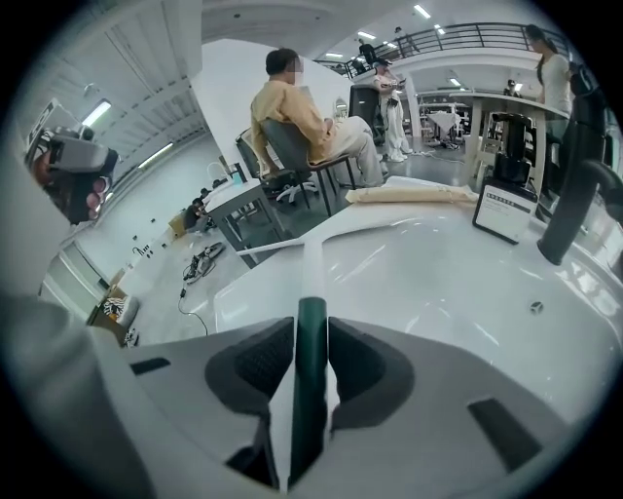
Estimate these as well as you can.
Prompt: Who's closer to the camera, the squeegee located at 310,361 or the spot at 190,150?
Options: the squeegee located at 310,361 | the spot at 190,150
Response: the squeegee located at 310,361

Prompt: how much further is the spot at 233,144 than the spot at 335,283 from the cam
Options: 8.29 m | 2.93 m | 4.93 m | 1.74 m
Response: 1.74 m

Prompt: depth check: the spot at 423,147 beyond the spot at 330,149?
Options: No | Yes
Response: Yes

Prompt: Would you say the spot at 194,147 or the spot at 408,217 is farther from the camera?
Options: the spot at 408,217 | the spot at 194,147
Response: the spot at 194,147

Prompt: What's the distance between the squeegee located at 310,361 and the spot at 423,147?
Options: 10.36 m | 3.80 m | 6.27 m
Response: 3.80 m

